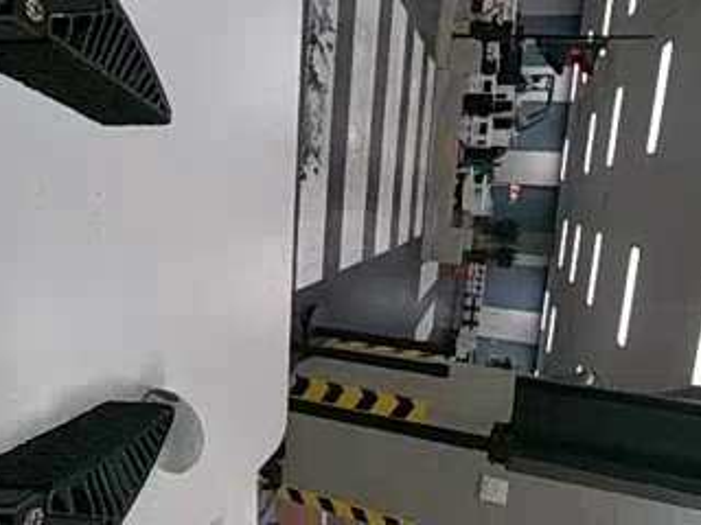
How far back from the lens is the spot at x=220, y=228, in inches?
Depth: 22.2 in.

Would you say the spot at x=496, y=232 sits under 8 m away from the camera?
no

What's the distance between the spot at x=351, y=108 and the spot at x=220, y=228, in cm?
That's roughly 285.2 cm.

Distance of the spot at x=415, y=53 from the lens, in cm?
The spot at x=415, y=53 sits about 489.9 cm away.

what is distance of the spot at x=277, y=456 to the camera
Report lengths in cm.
I'd say 252.8 cm.

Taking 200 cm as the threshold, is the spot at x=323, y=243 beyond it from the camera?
yes

